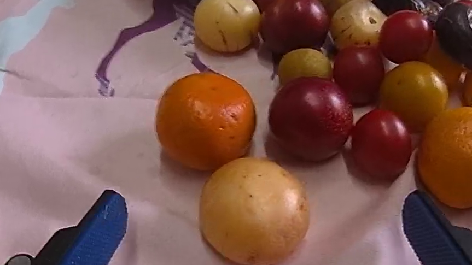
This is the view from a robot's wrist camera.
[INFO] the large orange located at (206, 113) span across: 0.042 m.
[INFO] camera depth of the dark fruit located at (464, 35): 0.151 m.
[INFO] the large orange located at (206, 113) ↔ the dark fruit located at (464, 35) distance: 0.135 m.
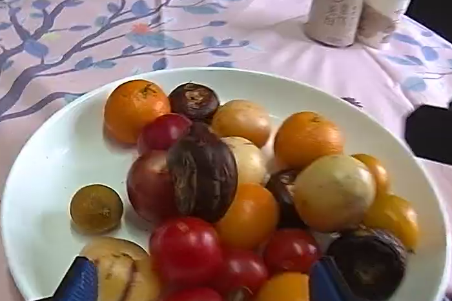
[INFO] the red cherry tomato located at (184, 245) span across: 0.030 m.
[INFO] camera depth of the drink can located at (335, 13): 0.436 m.
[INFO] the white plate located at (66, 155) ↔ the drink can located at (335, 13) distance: 0.360 m.
